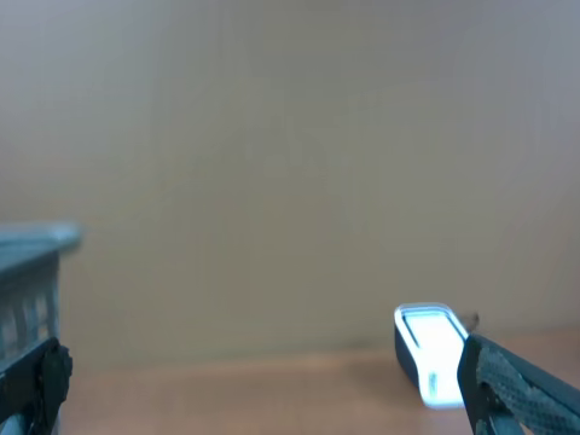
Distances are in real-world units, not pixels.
Measured point to point, point column 363, row 274 and point column 152, row 239 are 0.355 m apart.
The range from the camera to point column 411, row 30 is 0.627 m.
Point column 363, row 274 lies at roughly 0.674 m from the camera.
From the camera's viewpoint, the farther of point column 552, row 61 and point column 261, row 400 is point column 552, row 61.
In camera coordinates, point column 262, row 377 has a depth of 0.596 m.
Measured from the camera, point column 249, row 261 is 0.648 m away.
Looking through the camera, point column 152, row 239 is about 0.622 m away.
A string stretched from point column 249, row 261 to point column 552, row 61 would measure 0.593 m.
